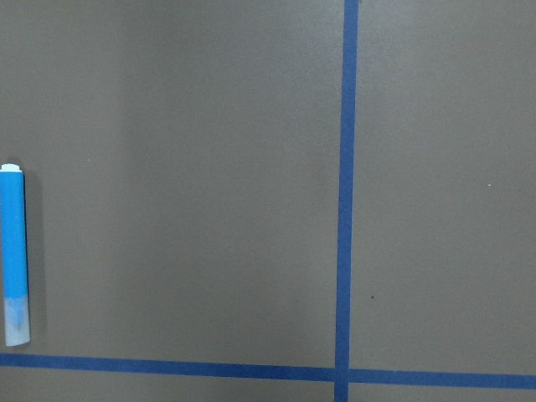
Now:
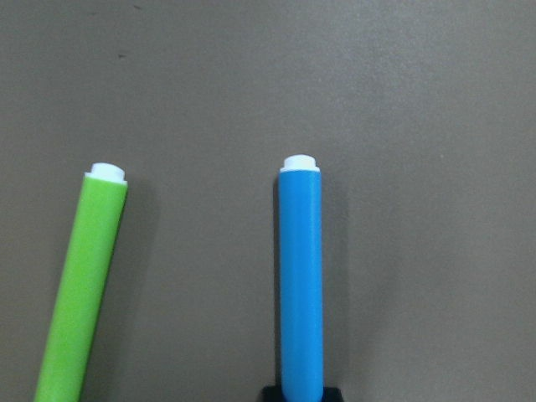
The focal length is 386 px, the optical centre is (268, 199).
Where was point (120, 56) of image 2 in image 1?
out of view
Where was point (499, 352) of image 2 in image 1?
[120, 262]
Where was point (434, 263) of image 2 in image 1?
[86, 217]
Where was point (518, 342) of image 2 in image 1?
[131, 257]
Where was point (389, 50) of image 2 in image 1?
[61, 104]
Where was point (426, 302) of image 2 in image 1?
[82, 237]
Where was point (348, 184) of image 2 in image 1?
[42, 177]
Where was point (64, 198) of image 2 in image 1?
out of view
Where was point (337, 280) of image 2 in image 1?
[38, 227]
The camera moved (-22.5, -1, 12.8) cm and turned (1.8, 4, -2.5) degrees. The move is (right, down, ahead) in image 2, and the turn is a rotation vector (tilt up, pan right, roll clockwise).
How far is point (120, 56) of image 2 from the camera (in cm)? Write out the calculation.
Match in image 1: out of view, so can't triangulate
Estimated depth ≈ 15.8 cm
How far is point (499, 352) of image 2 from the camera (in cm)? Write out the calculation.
Match in image 1: (120, 262)
Lens distortion: small
Corrected for the turn = (120, 262) rotated by (-1.8, -4, 2.5) degrees = (84, 269)
Disparity in x = 84 - 499 = -415 px
Pixels from centre = 84 - 268 = -184 px
Depth = (focal length × move right - pixels from centre × move ahead) / disparity = (386 × (-22.5) - (-184) × 12.8) / (-415) = (-8685 - (-2355.2)) / (-415) = -6329.8 / (-415) = 15.3 cm
